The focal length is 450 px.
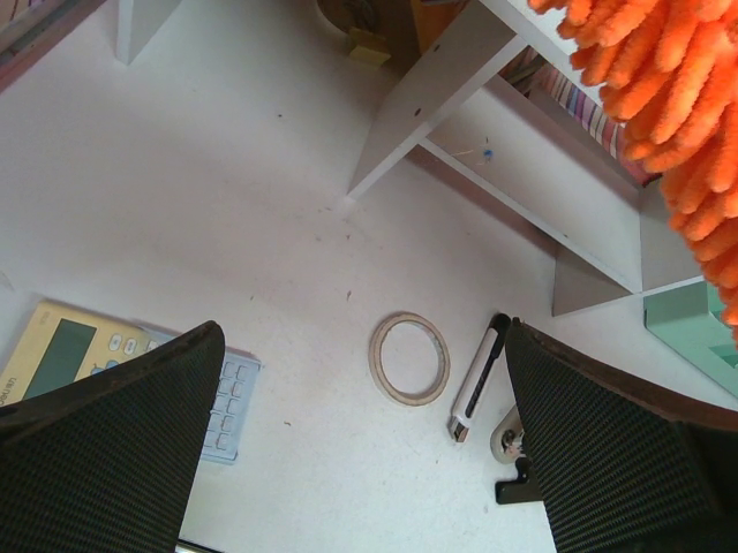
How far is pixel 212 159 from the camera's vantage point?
1.376 feet

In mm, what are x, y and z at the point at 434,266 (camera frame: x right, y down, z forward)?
(74, -11, 518)

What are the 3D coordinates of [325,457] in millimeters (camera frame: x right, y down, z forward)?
(-37, 156, 386)

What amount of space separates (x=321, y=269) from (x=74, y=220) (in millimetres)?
207

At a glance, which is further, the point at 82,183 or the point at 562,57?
the point at 82,183

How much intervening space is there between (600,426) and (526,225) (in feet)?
1.909

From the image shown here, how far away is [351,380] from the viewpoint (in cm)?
42.1

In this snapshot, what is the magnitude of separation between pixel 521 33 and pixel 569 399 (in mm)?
273

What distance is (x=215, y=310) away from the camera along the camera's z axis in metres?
0.378

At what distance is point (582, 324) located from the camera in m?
0.625

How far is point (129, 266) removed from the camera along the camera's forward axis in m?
0.355

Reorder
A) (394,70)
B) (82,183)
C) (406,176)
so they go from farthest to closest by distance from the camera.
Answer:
(394,70) → (406,176) → (82,183)

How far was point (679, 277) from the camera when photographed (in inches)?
18.46

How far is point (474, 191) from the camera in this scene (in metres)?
0.595

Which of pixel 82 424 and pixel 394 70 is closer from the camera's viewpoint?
pixel 82 424

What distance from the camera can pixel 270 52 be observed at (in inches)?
19.50

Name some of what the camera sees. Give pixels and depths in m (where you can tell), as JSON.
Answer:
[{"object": "white utility knife", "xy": [480, 375], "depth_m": 0.488}, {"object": "duster strands", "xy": [670, 128]}]
